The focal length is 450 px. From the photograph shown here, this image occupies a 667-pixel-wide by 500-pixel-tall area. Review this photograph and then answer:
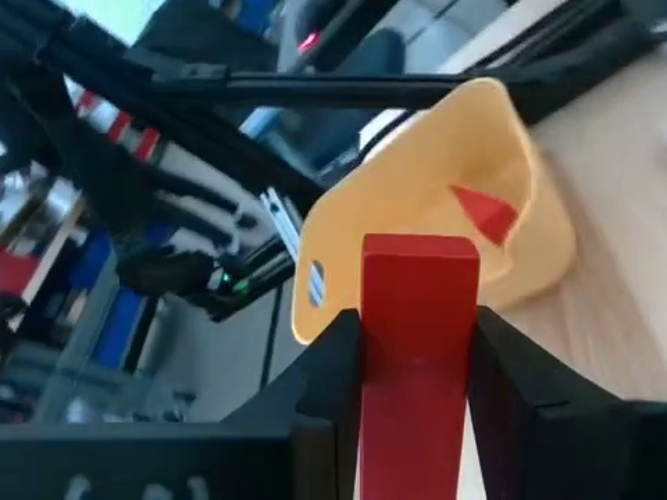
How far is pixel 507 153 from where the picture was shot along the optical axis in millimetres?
344

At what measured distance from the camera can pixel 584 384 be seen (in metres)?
0.065

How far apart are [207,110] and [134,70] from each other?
0.197 feet

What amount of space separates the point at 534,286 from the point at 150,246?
17.24 inches

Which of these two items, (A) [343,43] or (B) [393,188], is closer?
(B) [393,188]

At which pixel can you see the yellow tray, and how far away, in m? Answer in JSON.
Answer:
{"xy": [466, 209], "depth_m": 0.320}

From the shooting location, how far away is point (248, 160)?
1.377ft

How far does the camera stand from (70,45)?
1.126ft

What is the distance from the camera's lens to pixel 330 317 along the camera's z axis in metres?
0.362

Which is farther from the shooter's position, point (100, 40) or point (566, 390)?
point (100, 40)

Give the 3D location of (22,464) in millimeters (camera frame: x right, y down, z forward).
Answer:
(-24, 17, 36)

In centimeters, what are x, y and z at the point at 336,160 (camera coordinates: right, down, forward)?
(1.3, -28.8, 144.9)

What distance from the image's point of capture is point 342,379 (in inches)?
2.74

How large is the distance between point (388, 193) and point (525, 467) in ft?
1.128

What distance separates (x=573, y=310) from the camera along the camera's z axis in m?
0.260

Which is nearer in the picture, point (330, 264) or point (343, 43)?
point (330, 264)

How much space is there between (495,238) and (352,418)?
0.879 feet

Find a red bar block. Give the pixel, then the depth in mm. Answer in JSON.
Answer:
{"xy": [416, 346], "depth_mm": 95}

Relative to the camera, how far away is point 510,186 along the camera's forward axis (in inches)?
13.35
